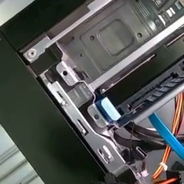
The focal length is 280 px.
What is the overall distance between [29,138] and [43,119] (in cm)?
1.5

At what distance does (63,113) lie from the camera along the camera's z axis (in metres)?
0.18

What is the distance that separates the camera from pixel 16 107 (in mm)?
177

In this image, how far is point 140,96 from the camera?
0.638ft

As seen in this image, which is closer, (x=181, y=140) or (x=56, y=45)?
(x=56, y=45)

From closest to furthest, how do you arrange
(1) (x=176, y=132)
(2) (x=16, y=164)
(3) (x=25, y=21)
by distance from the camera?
1. (3) (x=25, y=21)
2. (1) (x=176, y=132)
3. (2) (x=16, y=164)

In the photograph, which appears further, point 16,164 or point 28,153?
point 16,164

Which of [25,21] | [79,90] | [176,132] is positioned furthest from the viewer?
[176,132]

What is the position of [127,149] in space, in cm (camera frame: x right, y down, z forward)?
(3.7, 5.8, 28.7)

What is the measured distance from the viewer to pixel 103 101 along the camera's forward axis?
18.5 cm

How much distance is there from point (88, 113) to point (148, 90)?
44mm

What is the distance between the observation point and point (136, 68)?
193mm

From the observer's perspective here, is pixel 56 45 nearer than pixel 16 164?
Yes

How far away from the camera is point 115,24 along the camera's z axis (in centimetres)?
34.0

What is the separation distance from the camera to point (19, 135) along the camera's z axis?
7.01 inches

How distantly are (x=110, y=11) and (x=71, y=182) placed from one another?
22.6 cm

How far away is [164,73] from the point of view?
0.19m

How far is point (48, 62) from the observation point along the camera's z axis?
179 mm

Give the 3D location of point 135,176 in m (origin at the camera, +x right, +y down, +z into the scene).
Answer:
(0.028, 0.055, 0.183)

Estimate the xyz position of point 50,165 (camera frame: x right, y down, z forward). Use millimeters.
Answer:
(-26, 46, 179)

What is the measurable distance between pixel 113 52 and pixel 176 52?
15.5 cm

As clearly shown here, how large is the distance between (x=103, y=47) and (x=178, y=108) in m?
0.12
